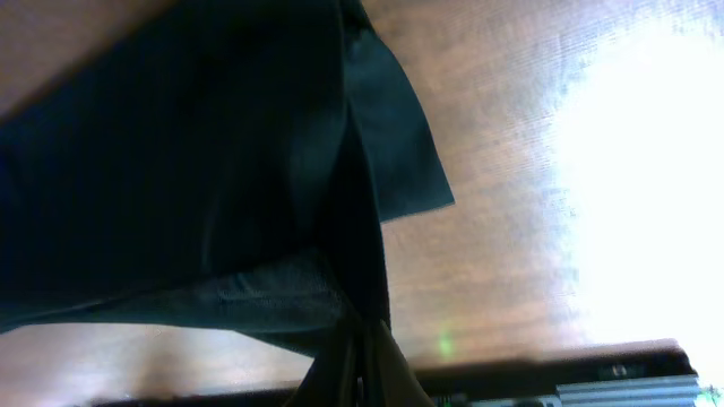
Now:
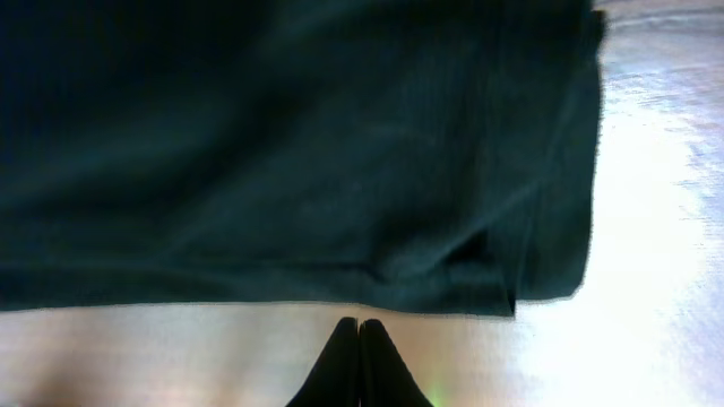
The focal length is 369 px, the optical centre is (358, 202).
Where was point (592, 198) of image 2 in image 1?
[431, 123]
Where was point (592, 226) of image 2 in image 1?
[440, 144]
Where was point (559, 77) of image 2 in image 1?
[360, 49]
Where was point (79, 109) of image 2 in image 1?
[104, 144]
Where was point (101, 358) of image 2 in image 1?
[171, 337]
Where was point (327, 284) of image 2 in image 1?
[281, 227]
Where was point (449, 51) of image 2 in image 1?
[289, 52]
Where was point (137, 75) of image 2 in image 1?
[129, 114]
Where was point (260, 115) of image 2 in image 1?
[202, 121]
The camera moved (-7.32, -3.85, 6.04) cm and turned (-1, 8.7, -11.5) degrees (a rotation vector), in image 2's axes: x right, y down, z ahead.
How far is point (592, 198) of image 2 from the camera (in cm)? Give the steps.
Match in image 1: (431, 123)
Lens distortion: small
Without the rotation = (431, 123) rotated by (1, -8.7, 11.5) degrees = (389, 128)
Disparity in x = 389 - 592 = -203 px
Pixels from centre = 389 - 358 = 31 px
Depth = (focal length * move right - pixels from centre * move ahead) / disparity = (369 * (-7.32) - 31 * 6.04) / (-203) = (-2701.08 - 187.24) / (-203) = -2888.32 / (-203) = 14.2 cm
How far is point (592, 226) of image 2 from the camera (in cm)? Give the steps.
Match in image 1: (440, 144)
Lens distortion: small
Without the rotation = (440, 144) rotated by (1, -8.7, 11.5) degrees = (393, 151)
Disparity in x = 393 - 592 = -199 px
Pixels from centre = 393 - 358 = 35 px
Depth = (focal length * move right - pixels from centre * move ahead) / disparity = (369 * (-7.32) - 35 * 6.04) / (-199) = (-2701.08 - 211.4) / (-199) = -2912.48 / (-199) = 14.6 cm
